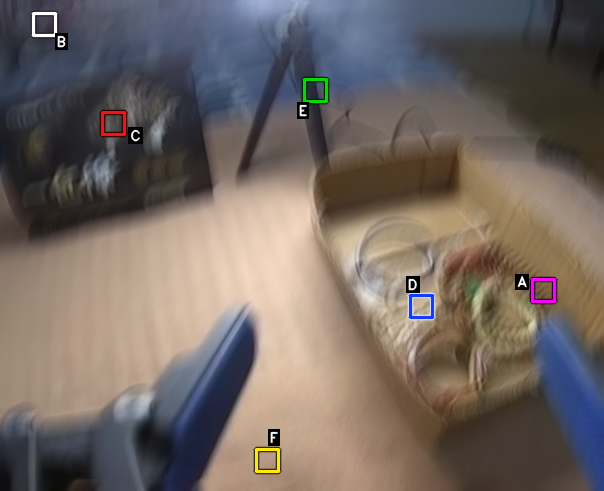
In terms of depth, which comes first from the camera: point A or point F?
Point F.

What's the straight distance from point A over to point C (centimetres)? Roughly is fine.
44 cm.

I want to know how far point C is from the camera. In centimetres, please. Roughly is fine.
42 cm.

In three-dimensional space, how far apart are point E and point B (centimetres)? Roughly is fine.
90 cm.

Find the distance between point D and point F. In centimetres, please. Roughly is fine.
18 cm.

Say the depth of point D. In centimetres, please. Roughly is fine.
36 cm.

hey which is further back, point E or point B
Point B.

